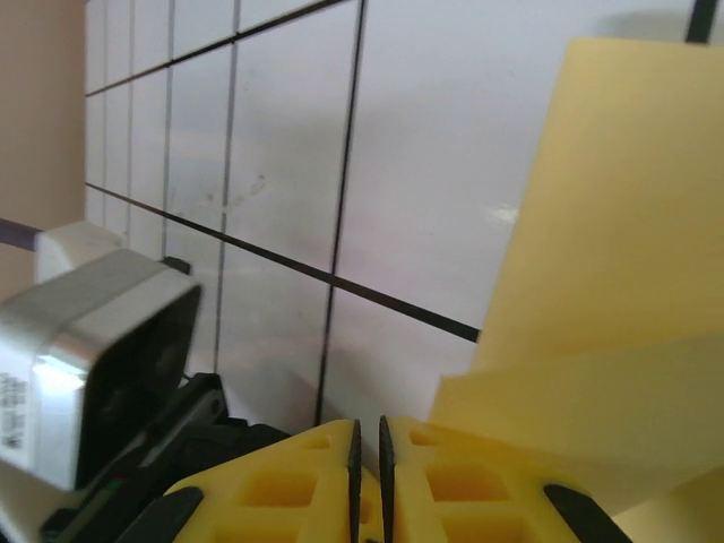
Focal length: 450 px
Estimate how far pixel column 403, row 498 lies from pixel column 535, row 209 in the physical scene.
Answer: about 7.2cm
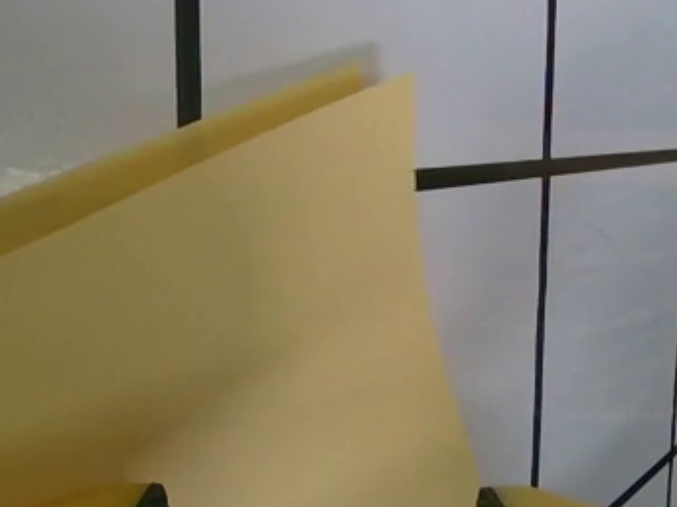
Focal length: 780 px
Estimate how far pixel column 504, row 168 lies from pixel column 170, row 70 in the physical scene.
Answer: about 8.5cm
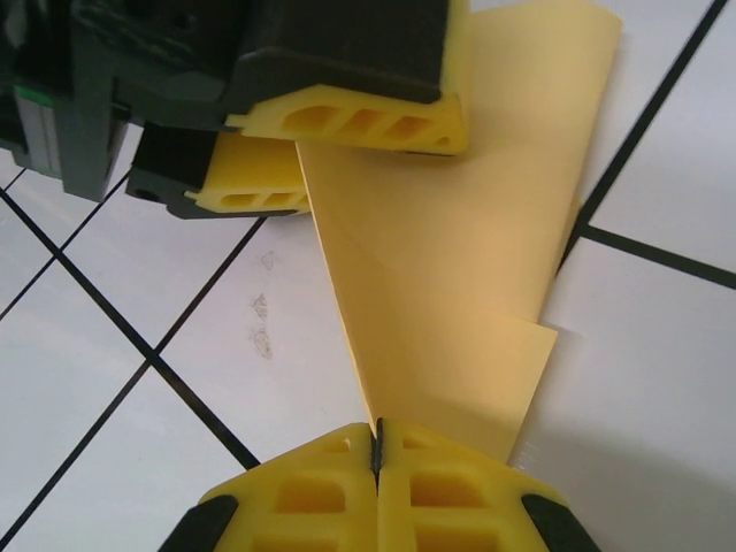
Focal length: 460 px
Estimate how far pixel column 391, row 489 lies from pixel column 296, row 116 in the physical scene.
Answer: about 6.8cm
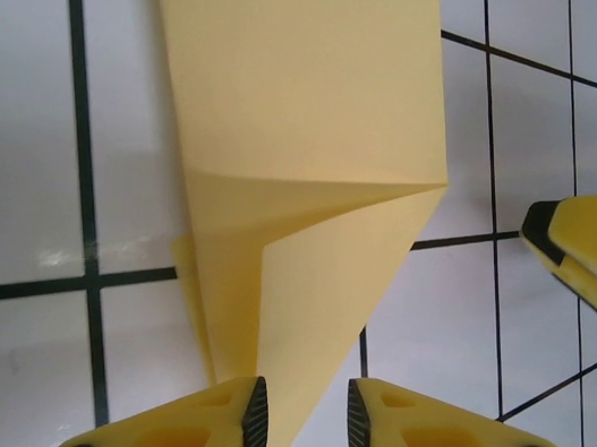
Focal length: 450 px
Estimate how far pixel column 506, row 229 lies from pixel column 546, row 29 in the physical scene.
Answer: about 13.3cm
